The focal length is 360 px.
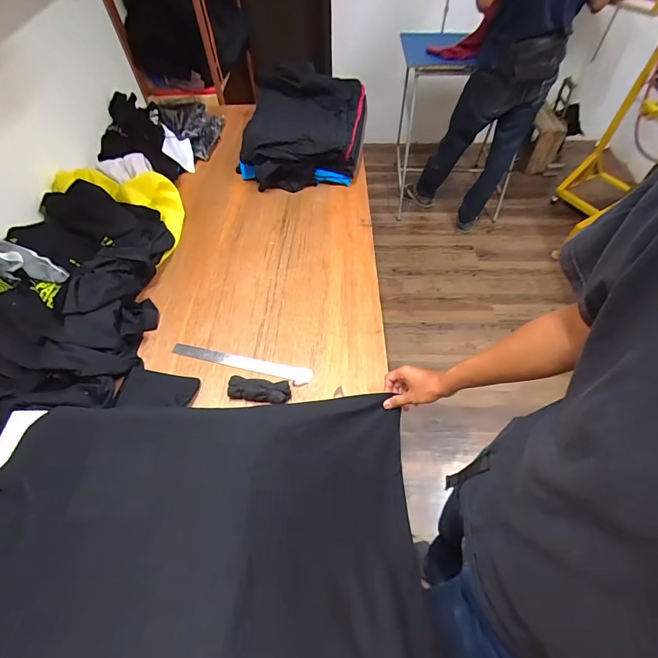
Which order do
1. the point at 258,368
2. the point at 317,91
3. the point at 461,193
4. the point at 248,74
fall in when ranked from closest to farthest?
the point at 258,368 < the point at 317,91 < the point at 248,74 < the point at 461,193

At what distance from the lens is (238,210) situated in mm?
1124

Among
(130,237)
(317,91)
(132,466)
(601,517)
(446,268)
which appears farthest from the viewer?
(446,268)

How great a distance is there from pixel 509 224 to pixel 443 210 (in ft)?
1.39

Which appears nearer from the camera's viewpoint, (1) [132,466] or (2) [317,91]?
(1) [132,466]

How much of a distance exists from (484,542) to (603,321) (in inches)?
12.98

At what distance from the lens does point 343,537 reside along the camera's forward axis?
64.0 cm

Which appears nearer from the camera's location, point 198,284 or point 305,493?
point 305,493

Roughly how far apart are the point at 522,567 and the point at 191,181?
128.7cm

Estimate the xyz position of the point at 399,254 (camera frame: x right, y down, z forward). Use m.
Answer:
(0.406, -0.430, 2.093)

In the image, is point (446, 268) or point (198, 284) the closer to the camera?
point (198, 284)

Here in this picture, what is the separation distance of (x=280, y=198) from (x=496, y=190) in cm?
172.5

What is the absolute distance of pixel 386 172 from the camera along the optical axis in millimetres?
2535

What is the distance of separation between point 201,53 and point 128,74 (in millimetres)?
279

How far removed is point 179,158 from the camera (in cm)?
118.6

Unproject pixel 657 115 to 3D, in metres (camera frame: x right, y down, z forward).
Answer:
(1.349, -0.878, 1.484)

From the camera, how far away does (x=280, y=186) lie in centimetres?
117.8

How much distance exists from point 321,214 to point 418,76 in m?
1.29

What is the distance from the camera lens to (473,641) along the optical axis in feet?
1.73

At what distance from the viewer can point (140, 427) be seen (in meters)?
0.63

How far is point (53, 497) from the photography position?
0.56 metres

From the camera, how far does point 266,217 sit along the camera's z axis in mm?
1108

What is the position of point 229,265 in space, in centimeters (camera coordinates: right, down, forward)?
(-27.6, -17.5, 99.8)
